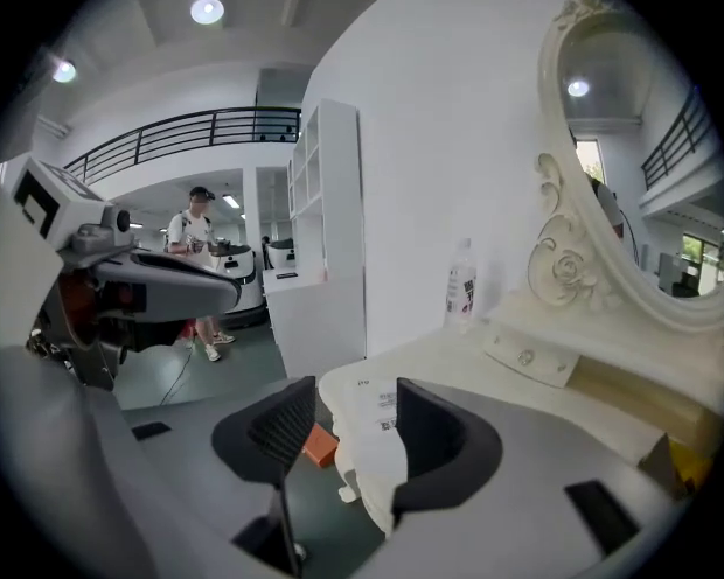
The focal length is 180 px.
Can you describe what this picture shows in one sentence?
A gripper with two black fingers is held near a cream dressing table with a carved mirror and a plastic bottle, while a person in a cap stands in the background of a white room below a railed balcony.
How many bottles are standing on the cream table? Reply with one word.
One
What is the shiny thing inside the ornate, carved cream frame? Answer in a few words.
A mirror
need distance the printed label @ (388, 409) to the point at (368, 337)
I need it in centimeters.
104.7 cm
